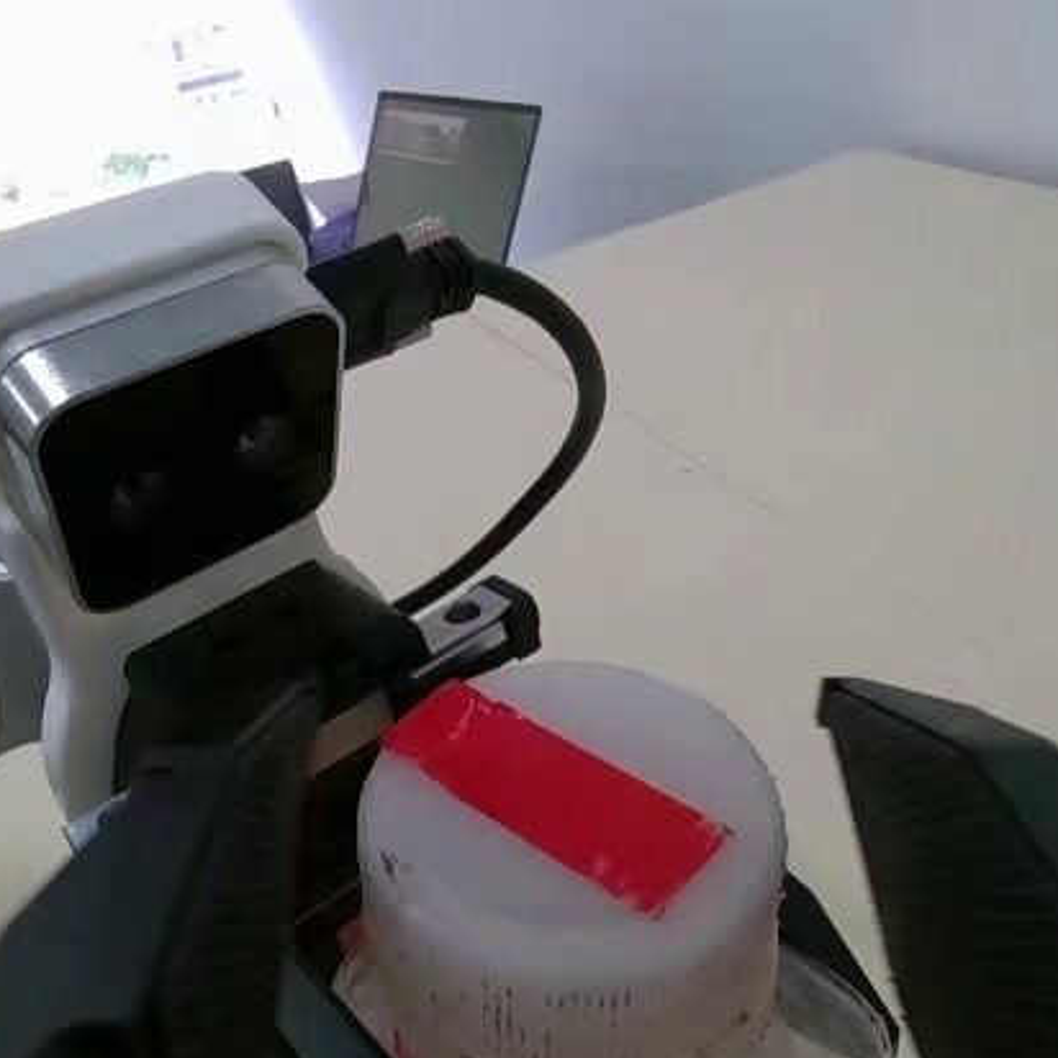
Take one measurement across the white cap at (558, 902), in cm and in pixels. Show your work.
Real size: about 3.7 cm
Opposite edges: (365, 902), (776, 902)
Size in the image = 776 - 365 = 411 px
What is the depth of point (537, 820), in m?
0.09
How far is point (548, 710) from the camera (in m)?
0.10
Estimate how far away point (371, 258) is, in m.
0.14
